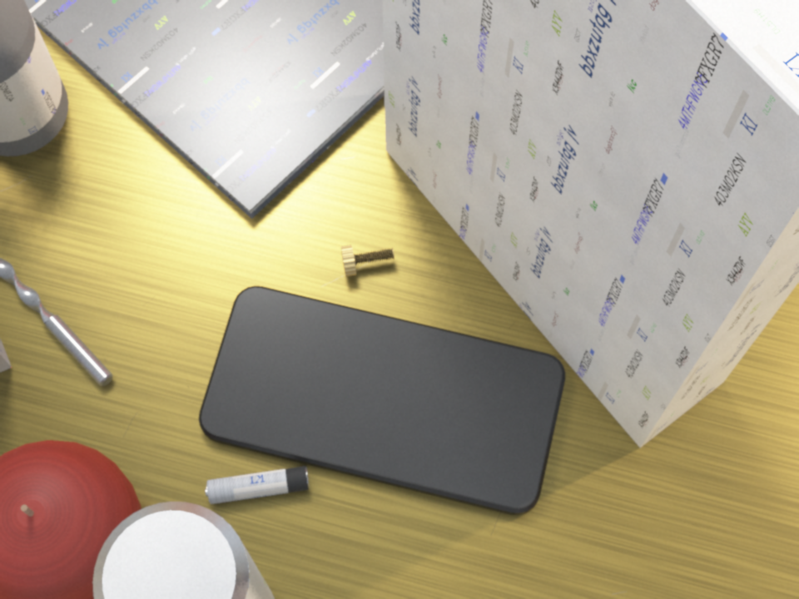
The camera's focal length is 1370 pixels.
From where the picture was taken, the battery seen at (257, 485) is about 24 in away.
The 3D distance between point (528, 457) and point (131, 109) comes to 10 in.
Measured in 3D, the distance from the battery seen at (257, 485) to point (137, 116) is 8 in.
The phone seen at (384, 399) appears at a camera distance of 24 in.
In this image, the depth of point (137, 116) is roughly 26 in.
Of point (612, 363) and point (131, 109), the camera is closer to point (612, 363).
